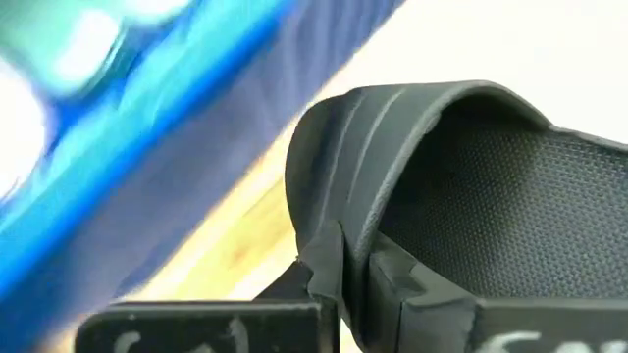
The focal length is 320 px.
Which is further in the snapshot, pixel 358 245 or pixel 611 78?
pixel 611 78

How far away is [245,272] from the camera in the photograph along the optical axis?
0.259m

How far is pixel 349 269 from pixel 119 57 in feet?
0.886

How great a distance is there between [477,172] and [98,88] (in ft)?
0.937

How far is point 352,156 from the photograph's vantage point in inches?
4.43

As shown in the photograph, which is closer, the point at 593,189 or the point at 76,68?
the point at 593,189

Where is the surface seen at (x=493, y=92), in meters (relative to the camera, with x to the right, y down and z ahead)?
(0.055, -0.027, 0.098)

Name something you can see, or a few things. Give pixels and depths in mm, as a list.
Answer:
- footbed (510, 196): 127 mm

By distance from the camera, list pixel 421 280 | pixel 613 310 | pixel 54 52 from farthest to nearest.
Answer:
pixel 54 52
pixel 421 280
pixel 613 310

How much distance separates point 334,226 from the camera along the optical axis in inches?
3.90

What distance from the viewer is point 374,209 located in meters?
0.087

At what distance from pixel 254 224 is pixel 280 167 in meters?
0.051

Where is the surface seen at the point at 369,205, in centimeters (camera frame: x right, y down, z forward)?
(1.5, 0.7, 8.9)

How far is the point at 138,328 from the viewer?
0.035 meters

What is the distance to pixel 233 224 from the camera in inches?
10.15

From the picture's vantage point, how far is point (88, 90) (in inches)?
10.16

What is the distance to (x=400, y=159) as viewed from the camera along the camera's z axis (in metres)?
0.087

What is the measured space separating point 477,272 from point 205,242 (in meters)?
0.200
